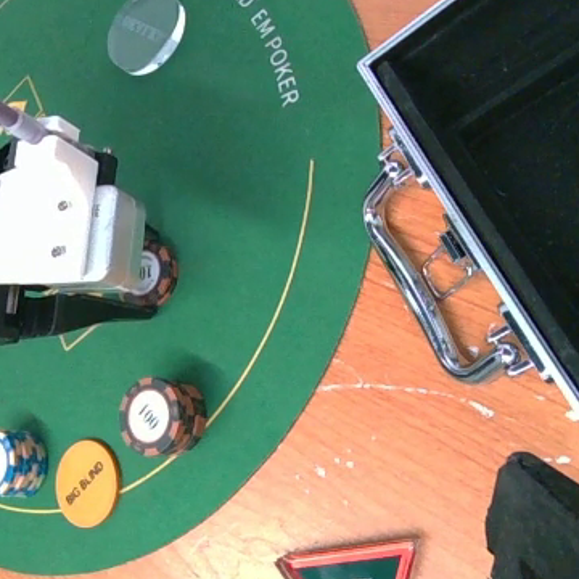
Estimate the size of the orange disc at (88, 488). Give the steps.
Real size: about 4.9 cm
Endpoints: (88, 439), (88, 526)
Size in the image = 526 - 439 = 87 px
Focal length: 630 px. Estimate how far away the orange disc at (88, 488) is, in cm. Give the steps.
Depth = focal length * real size / size in the image = 630 * 4.9 / 87 = 35.5 cm
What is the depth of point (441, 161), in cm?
26.6
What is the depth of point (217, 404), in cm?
33.7
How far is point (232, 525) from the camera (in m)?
0.318
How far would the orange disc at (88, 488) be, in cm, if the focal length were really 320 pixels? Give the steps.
Depth = focal length * real size / size in the image = 320 * 4.9 / 87 = 18.0 cm
